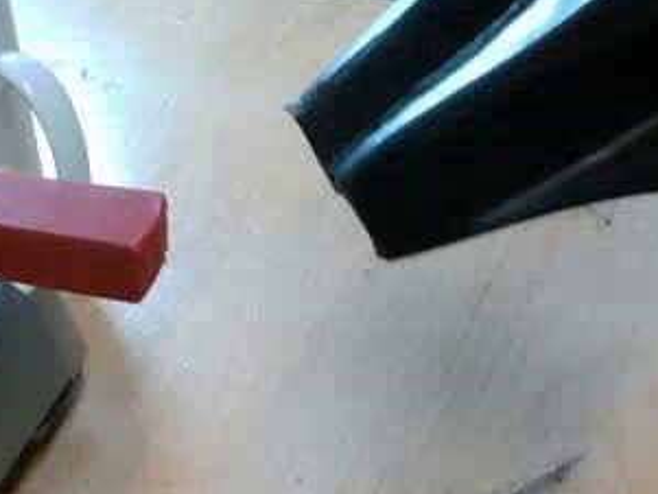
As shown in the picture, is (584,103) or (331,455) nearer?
(584,103)

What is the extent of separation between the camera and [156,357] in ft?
1.52

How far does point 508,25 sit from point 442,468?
8.29 inches

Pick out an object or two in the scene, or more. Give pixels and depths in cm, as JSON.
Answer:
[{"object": "wooden tabletop", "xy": [405, 479], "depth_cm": 41.6}]

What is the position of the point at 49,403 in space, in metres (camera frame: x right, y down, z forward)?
(-0.090, 0.050, 0.418)

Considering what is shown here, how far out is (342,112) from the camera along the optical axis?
26.8cm

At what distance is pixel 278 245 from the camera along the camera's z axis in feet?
1.69

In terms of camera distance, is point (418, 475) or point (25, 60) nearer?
point (418, 475)

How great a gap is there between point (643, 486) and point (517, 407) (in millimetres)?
49

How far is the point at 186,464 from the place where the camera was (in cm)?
42.2

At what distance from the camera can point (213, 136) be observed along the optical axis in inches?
22.77

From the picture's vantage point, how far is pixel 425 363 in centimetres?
45.9

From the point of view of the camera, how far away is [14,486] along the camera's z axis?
1.361ft

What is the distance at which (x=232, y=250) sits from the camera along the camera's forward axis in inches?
20.20

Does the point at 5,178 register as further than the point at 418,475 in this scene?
No

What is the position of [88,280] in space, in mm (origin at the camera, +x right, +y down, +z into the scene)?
(-49, 7, 271)

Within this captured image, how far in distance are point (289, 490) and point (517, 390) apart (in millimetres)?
87

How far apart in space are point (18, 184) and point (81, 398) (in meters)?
0.18
